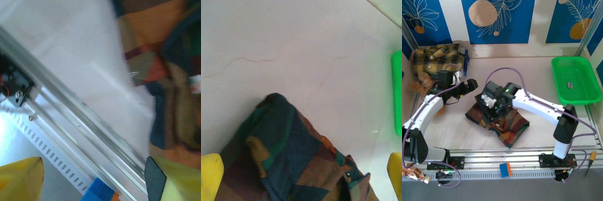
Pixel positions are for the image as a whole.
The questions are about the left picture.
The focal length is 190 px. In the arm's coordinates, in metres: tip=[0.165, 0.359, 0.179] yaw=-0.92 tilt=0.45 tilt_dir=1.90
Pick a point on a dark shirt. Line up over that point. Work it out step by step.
Dark shirt: pixel (188, 66)
Spot straight below the gripper: (149, 87)
Offset right in the picture ≈ 0.039 m
Offset up in the picture ≈ 0.035 m
Picture right, in the arm's axes = (cos(yaw), sin(yaw)) = (cos(-0.92), sin(-0.92)) = (0.606, -0.796)
Picture up, in the arm's axes = (-sin(yaw), cos(yaw)) = (0.796, 0.606)
Move = offset right · picture right + offset up · picture up = 0.039 · (0.606, -0.796) + 0.035 · (0.796, 0.606) = (0.051, -0.010) m
New position = tip + move = (0.165, 0.359) + (0.051, -0.010) = (0.216, 0.349) m
Distance to move = √(0.051² + (-0.010)²) = 0.052 m
Already lined up (within 0.02 m)? 0.052 ≥ 0.02, so no
